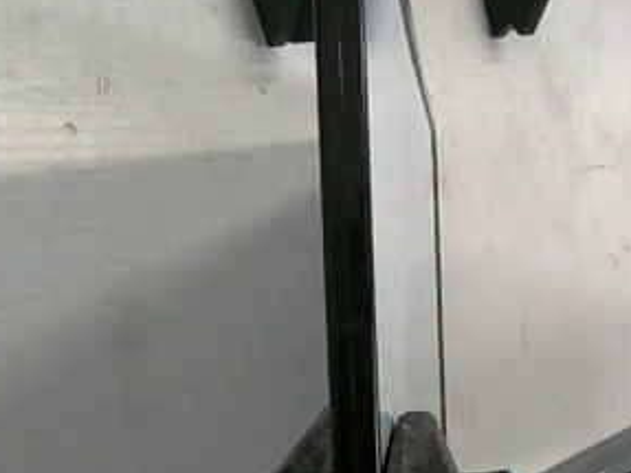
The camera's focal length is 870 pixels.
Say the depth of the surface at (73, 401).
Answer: The camera is 28.9 centimetres from the surface at (73, 401).
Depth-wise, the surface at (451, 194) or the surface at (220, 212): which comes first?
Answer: Looks like the surface at (220, 212).
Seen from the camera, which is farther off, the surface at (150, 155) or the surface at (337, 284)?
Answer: The surface at (150, 155) is the farther one.
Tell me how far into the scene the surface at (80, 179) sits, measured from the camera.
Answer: It's about 30.0 centimetres away.
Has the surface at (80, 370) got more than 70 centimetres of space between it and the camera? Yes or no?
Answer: no
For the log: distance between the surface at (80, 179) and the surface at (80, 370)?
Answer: Roughly 6.3 centimetres.
